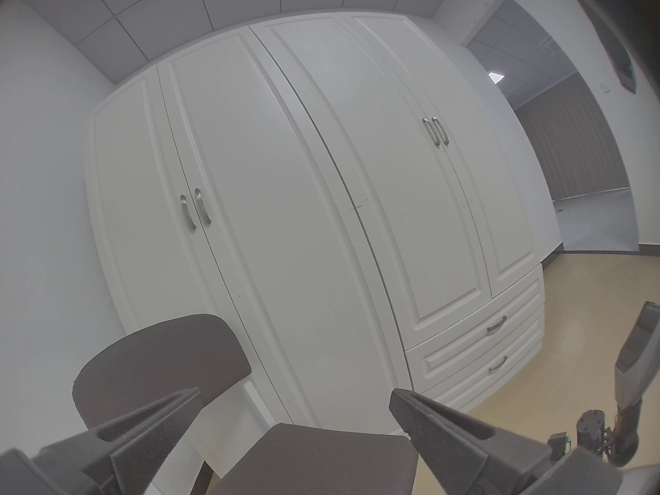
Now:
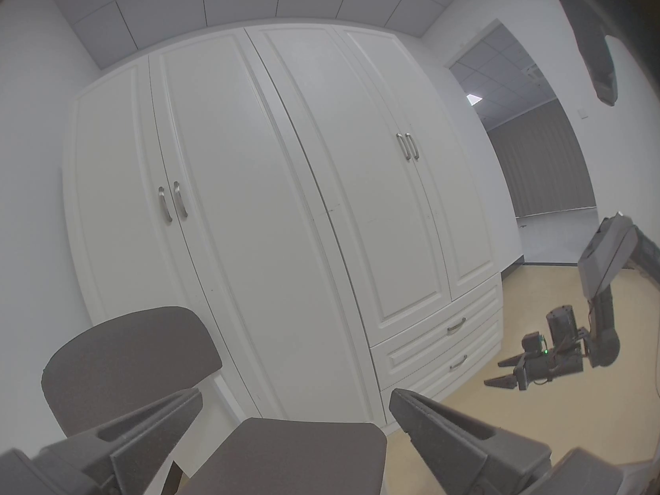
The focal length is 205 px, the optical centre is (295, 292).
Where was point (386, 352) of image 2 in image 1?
[422, 356]
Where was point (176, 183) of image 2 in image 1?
[197, 190]
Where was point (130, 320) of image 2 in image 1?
[158, 330]
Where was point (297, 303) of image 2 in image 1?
[327, 306]
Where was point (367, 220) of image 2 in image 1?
[399, 214]
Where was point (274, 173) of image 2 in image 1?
[295, 171]
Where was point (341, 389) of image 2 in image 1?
[374, 394]
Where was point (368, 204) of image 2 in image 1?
[398, 197]
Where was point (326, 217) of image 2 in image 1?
[354, 213]
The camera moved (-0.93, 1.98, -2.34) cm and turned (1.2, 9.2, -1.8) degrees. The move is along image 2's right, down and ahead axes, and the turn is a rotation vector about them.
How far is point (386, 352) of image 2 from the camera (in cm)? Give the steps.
Match in image 1: (422, 356)
Lens distortion: too large to triangulate
Estimated depth ≈ 63.9 cm
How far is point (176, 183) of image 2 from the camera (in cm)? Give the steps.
Match in image 1: (197, 190)
Lens distortion: too large to triangulate
Estimated depth ≈ 47.9 cm
